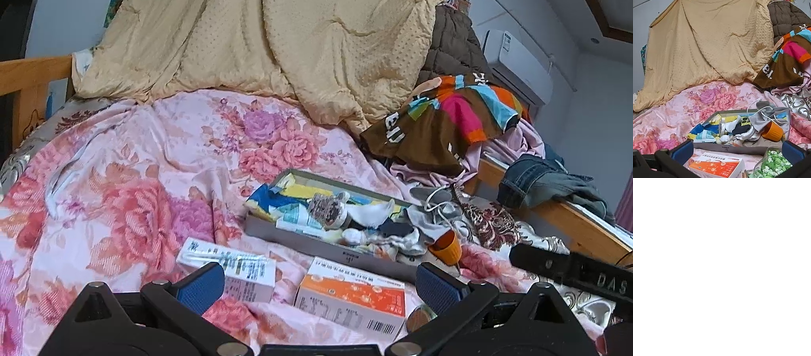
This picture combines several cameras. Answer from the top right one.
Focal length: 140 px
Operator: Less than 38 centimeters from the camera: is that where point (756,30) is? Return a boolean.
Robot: False
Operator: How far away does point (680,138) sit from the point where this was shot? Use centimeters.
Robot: 48.7 centimeters
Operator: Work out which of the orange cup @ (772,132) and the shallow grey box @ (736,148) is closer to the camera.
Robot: The orange cup
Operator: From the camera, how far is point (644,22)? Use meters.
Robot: 1.245 meters
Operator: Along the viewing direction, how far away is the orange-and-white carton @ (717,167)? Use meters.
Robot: 0.281 meters
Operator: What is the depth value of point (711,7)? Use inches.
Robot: 46.8 inches
